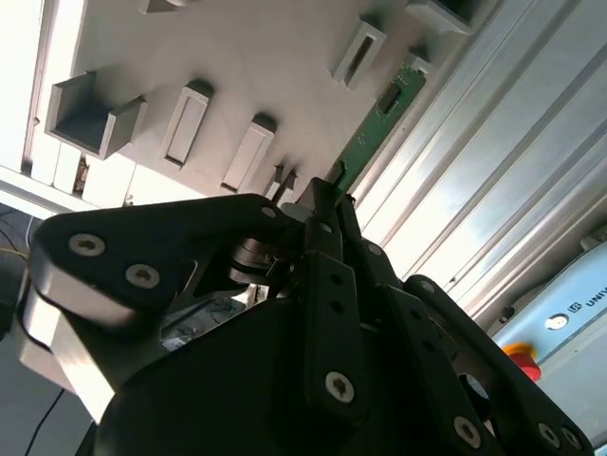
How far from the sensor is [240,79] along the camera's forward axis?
0.24m

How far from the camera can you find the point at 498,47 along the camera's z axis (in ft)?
0.77

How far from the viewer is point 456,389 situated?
0.08 m

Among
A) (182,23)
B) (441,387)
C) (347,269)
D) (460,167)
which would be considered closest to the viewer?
(441,387)

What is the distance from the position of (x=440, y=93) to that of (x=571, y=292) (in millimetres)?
185

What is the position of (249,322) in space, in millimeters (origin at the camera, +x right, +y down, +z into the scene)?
(-11, 21, 80)

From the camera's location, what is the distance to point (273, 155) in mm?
270

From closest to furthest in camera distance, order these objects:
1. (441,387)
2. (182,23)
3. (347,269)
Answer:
(441,387)
(347,269)
(182,23)

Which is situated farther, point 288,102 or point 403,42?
point 288,102

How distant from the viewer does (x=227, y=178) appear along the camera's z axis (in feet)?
0.89

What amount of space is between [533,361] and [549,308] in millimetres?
48

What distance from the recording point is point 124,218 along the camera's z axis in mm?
85

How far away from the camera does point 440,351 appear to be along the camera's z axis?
86mm

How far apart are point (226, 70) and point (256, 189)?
0.277 ft

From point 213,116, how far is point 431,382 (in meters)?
0.23

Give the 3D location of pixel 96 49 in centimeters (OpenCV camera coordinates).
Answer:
(-13.2, -11.2, 23.8)

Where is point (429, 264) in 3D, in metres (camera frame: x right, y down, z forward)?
(0.110, 0.034, 0.326)

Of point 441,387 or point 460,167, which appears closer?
point 441,387

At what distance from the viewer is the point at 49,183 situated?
298mm

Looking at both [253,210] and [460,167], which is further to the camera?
[460,167]

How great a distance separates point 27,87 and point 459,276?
367 mm

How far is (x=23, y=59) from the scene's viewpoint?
0.25 meters

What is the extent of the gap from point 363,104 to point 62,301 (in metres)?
0.22
